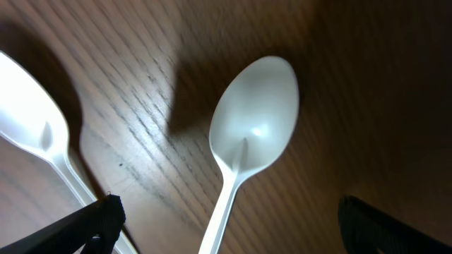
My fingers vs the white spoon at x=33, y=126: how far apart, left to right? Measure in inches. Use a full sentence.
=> To be in line with the white spoon at x=33, y=126, the fingertips should slide 4 in left.
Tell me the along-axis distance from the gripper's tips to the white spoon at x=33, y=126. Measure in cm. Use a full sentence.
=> The forward offset of the white spoon at x=33, y=126 from the gripper's fingertips along the gripper's axis is 4 cm.
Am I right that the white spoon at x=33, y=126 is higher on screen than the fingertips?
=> Yes.
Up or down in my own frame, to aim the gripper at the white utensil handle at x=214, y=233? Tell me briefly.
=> Move the gripper down.
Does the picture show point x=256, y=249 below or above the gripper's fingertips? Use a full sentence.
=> Point x=256, y=249 appears below the gripper's fingertips in the picture.
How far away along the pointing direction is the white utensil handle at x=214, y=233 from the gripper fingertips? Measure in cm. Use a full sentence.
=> To be level with the white utensil handle at x=214, y=233, the gripper must still advance 3 cm.
